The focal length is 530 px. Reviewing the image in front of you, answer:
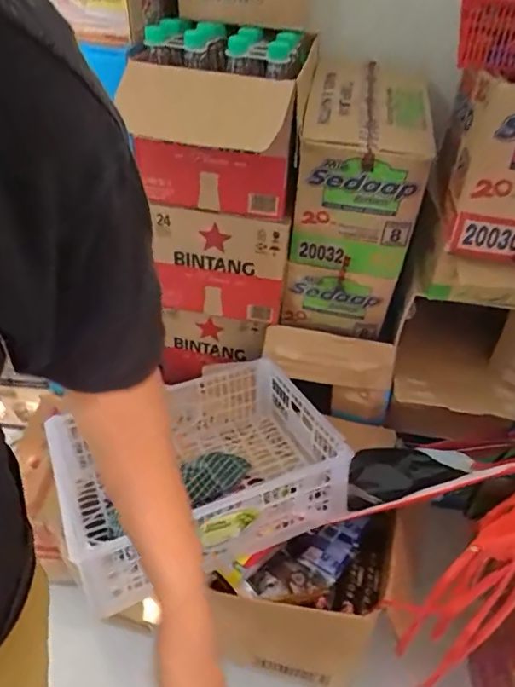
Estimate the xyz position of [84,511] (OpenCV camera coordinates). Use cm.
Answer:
(-29.7, 29.0, 90.7)

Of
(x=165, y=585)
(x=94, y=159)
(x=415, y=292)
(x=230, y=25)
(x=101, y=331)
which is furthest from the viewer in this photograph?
(x=415, y=292)

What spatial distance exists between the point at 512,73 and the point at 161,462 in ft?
2.65

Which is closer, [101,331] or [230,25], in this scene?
[101,331]

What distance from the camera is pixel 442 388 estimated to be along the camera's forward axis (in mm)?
1269

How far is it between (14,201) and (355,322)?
90.3 centimetres

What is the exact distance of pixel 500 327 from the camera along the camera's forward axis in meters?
1.00

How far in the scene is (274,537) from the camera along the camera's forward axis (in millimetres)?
872

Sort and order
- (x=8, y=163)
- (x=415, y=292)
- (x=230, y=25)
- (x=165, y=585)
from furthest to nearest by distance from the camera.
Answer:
(x=415, y=292)
(x=230, y=25)
(x=165, y=585)
(x=8, y=163)

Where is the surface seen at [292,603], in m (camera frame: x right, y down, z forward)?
(0.058, 0.426, 0.864)

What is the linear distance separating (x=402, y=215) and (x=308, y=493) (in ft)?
1.60

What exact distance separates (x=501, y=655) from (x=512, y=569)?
456 mm

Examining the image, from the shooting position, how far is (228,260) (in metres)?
0.98

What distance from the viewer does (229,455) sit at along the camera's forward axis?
99.5cm

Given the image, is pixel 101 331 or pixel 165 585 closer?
pixel 101 331

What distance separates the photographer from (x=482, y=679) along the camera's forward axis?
0.94 metres

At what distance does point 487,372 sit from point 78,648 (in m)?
1.07

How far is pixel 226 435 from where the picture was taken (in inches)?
42.72

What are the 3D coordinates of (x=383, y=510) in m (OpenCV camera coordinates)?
(0.222, 0.295, 0.929)

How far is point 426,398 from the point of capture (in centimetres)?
100.0

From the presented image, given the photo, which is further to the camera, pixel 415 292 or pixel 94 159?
pixel 415 292

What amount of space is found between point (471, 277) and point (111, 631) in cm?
107.4

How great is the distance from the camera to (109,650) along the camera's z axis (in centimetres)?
117.7
